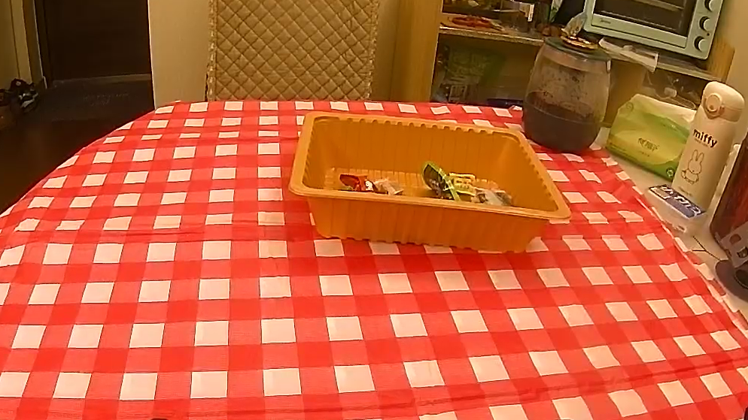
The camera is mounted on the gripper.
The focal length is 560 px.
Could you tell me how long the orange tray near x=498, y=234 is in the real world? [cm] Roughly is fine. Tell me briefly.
Probably 28 centimetres.
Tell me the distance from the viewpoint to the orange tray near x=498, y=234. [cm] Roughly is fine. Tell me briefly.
Estimated at 55 centimetres.
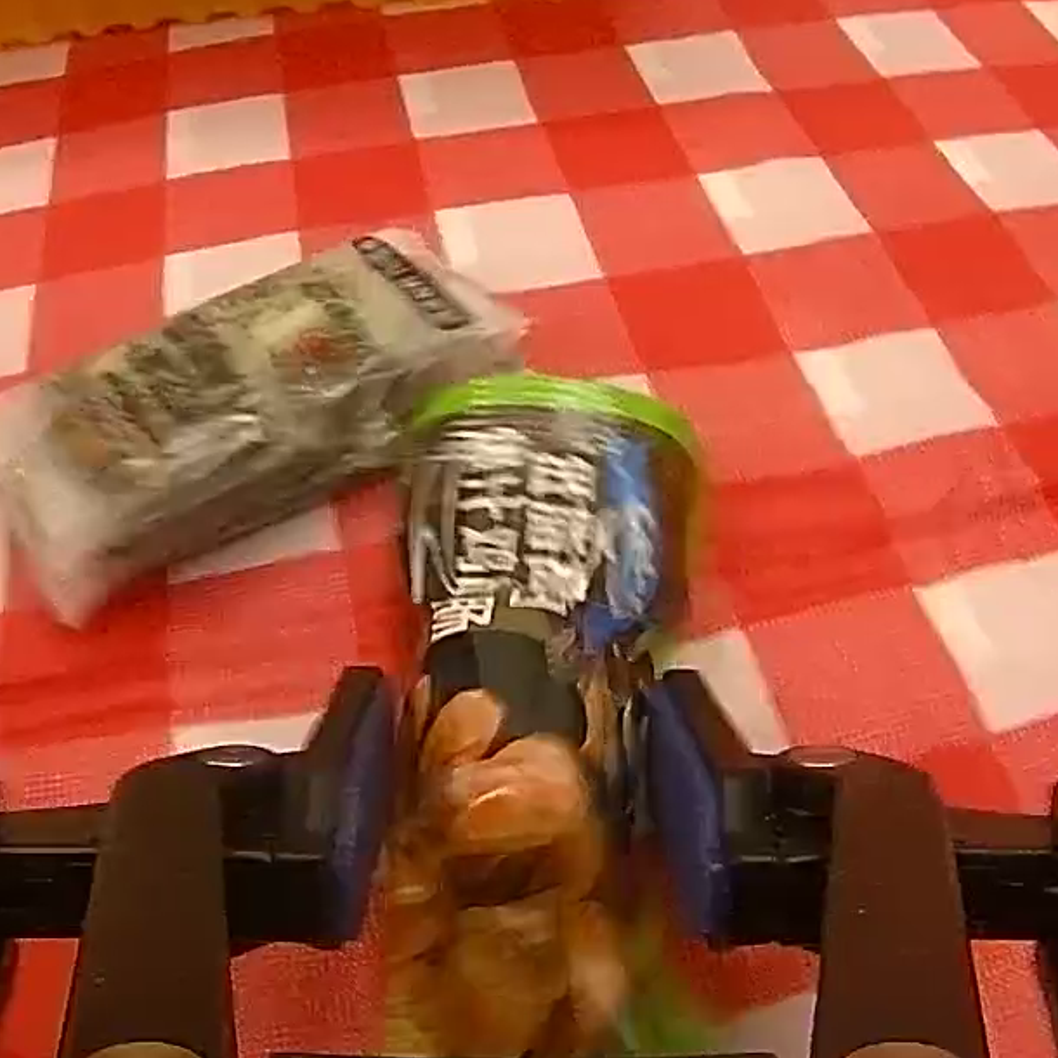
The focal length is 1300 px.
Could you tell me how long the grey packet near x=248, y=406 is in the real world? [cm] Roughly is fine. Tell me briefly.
Probably 8 centimetres.
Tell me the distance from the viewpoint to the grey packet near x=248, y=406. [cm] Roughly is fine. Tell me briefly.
Estimated at 19 centimetres.
